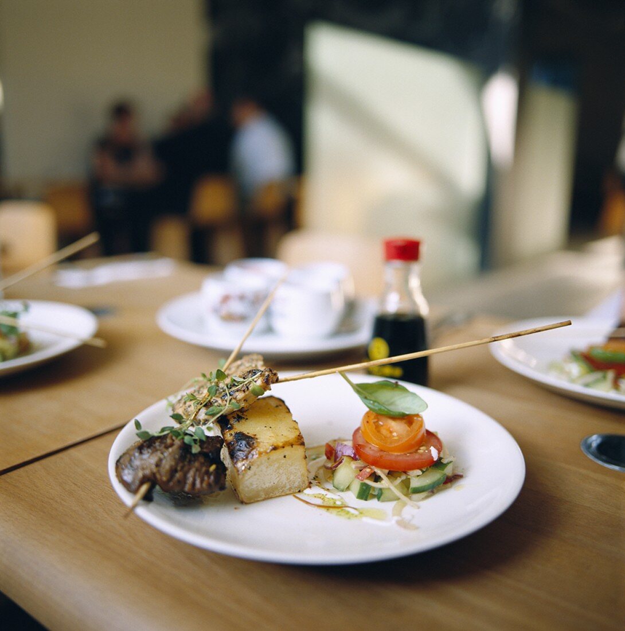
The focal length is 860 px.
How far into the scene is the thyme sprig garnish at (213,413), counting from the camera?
0.567 metres.
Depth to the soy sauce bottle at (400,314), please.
0.743 metres.
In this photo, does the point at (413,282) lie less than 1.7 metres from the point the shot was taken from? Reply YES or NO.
YES.
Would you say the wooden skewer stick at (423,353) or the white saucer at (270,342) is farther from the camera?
The white saucer.
